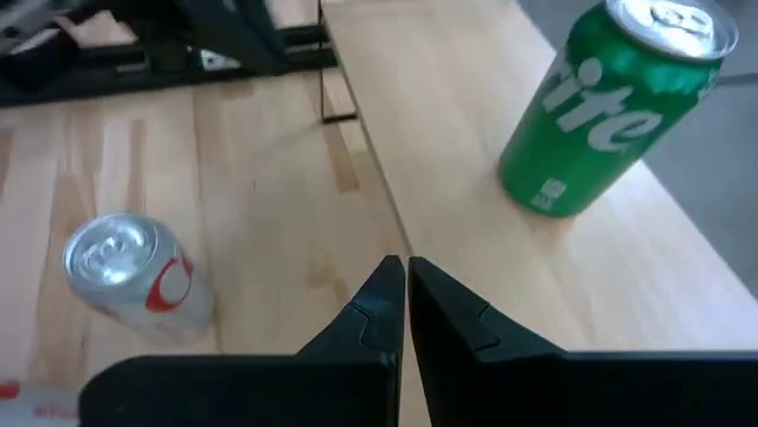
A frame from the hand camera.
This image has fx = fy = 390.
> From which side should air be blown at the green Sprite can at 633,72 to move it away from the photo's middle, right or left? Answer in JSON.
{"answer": "left"}
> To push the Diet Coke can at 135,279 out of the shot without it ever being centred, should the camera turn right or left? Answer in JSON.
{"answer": "right"}
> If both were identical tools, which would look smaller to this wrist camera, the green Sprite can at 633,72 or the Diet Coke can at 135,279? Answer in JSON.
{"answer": "the Diet Coke can"}
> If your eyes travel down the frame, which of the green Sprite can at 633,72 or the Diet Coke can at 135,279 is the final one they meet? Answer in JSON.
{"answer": "the Diet Coke can"}
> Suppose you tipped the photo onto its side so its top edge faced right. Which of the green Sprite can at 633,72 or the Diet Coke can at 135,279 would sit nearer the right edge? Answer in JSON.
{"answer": "the green Sprite can"}
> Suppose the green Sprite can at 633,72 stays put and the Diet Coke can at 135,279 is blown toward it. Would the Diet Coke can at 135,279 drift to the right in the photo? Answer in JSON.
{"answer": "yes"}
